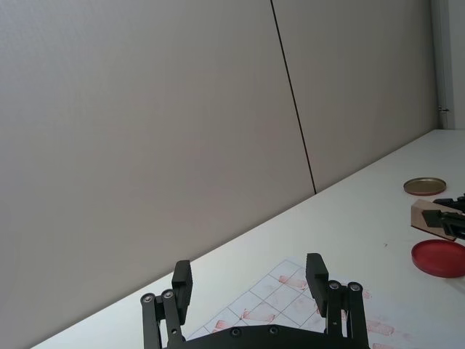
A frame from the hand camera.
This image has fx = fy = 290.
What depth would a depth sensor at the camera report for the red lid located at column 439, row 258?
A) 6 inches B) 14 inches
B)
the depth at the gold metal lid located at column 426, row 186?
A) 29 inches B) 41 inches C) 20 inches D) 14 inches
C)
